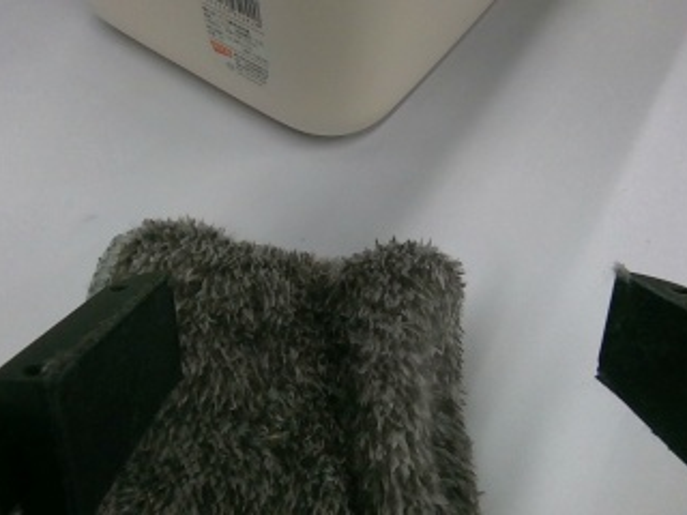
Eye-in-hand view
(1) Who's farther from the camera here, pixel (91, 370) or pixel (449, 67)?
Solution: pixel (449, 67)
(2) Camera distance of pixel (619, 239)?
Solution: around 0.185 meters
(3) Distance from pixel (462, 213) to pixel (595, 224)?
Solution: around 0.055 meters
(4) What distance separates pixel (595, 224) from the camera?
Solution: around 0.187 meters
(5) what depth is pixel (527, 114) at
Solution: around 0.214 meters
